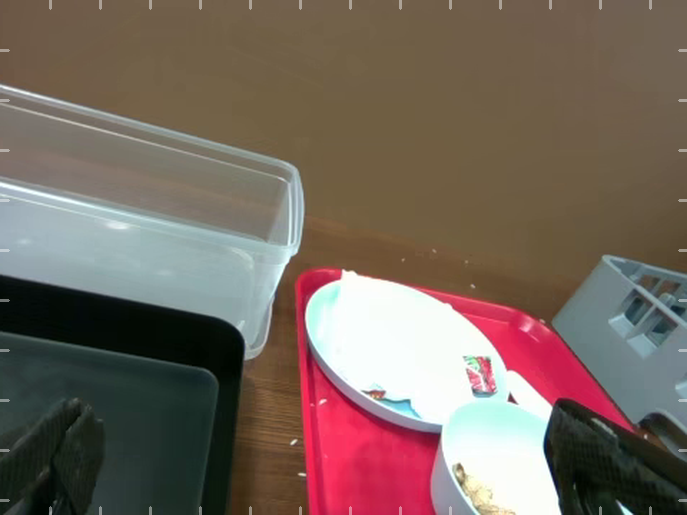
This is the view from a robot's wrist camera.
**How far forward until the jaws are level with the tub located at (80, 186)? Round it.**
about 14 in

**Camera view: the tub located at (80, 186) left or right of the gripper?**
left

